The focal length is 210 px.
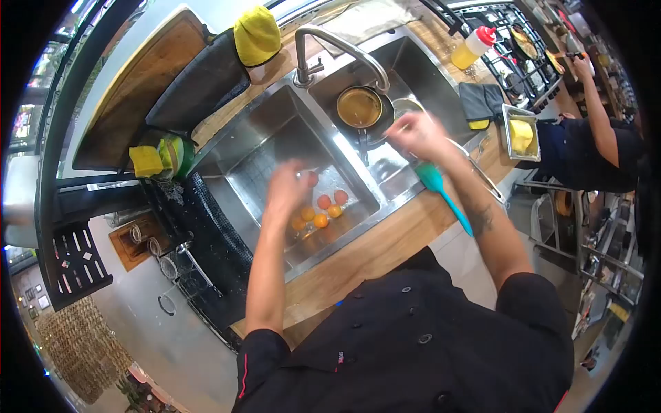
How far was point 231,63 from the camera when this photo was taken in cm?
39.9

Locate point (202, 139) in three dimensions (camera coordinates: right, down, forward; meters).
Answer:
(-0.362, -0.201, 0.507)

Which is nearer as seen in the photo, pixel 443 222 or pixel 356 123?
pixel 443 222

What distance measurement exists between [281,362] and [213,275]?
421mm

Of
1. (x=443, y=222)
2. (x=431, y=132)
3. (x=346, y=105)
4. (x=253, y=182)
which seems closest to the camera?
(x=431, y=132)

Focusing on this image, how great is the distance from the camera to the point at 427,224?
20.26 inches

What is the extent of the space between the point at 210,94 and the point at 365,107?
47.7cm

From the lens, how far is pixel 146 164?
0.37m

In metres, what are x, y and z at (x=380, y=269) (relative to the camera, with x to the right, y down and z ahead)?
(0.139, 0.161, 0.537)

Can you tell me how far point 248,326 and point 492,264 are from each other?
490 mm

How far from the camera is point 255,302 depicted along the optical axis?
0.39m

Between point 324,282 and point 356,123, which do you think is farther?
point 356,123

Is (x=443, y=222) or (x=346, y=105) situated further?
(x=346, y=105)

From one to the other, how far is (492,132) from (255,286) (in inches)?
29.21

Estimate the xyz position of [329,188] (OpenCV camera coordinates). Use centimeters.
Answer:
(0.2, -6.8, 70.5)

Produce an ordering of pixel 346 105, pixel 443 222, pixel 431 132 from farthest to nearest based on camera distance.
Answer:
1. pixel 346 105
2. pixel 443 222
3. pixel 431 132

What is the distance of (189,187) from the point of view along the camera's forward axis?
1.739ft

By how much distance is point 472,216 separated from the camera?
0.32 meters

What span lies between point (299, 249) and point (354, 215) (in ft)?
0.90

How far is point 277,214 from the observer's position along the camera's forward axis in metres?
0.43

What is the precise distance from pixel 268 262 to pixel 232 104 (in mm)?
423

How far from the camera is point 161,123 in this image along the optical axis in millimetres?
384

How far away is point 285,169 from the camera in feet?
1.57
